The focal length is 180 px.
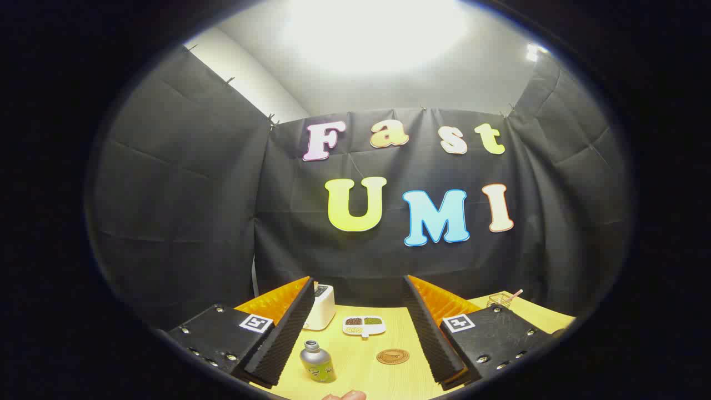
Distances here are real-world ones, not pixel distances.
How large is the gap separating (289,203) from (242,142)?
56.2 centimetres

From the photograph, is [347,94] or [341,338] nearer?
[341,338]

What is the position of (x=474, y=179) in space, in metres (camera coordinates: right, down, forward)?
(0.615, -0.176, 0.846)

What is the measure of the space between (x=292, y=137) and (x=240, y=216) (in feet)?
2.229

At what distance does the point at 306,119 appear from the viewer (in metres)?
1.146

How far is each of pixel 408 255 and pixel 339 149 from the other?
0.760 m

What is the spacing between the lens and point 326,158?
39.28 inches

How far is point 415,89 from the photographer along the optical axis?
173.1 centimetres

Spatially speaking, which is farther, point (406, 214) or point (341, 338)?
point (406, 214)

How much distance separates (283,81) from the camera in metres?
1.729

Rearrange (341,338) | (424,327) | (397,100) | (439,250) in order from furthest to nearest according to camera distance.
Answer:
1. (397,100)
2. (439,250)
3. (341,338)
4. (424,327)

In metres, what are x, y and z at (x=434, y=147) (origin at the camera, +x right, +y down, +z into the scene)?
(0.421, -0.395, 0.940)

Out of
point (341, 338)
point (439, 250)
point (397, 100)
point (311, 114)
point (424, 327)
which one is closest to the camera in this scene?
point (424, 327)

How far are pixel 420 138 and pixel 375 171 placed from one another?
0.388 metres

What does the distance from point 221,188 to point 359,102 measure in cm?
215.5

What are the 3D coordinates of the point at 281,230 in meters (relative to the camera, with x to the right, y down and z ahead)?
(-0.416, 0.139, 0.889)

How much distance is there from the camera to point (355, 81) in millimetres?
1755

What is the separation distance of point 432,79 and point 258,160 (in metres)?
2.142

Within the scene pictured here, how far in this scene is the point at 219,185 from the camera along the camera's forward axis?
2.398 feet

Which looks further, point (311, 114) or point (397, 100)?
point (311, 114)

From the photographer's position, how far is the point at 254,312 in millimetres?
81

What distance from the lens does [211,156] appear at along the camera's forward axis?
67.9 centimetres

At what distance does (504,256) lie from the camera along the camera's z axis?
0.698m
